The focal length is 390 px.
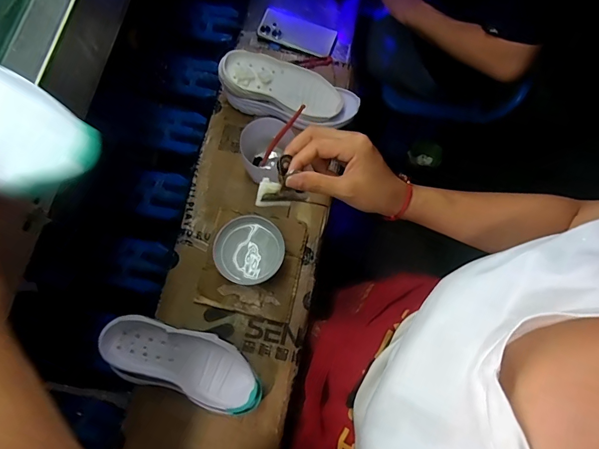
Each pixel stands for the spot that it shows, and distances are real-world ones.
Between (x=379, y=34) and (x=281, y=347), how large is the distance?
792 mm

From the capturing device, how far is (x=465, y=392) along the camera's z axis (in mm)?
234

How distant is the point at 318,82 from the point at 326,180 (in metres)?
0.432

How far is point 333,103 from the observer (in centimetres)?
73.7

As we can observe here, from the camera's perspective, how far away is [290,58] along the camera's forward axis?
2.672 ft

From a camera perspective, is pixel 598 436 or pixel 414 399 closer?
pixel 598 436

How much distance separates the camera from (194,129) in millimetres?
803

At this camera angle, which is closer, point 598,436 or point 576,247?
point 598,436

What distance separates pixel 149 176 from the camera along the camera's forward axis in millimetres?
763

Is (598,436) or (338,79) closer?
(598,436)

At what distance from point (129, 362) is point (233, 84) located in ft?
1.608

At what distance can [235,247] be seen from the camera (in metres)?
0.623

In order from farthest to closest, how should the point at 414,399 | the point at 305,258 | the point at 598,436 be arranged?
the point at 305,258 → the point at 414,399 → the point at 598,436

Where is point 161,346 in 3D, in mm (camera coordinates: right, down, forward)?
(-209, 184, 585)

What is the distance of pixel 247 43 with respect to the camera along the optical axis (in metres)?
0.818

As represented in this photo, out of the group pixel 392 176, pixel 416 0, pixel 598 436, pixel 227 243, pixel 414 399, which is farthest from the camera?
pixel 416 0

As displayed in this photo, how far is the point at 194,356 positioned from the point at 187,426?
0.119m

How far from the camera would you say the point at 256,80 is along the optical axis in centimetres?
70.3

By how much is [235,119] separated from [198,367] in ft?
1.502

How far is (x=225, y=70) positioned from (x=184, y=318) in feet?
1.442

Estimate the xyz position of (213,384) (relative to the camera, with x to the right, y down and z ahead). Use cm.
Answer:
(-13.0, 24.2, 58.6)

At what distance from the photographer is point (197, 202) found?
27.84 inches

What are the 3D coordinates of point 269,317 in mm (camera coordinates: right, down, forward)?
(-51, 157, 651)
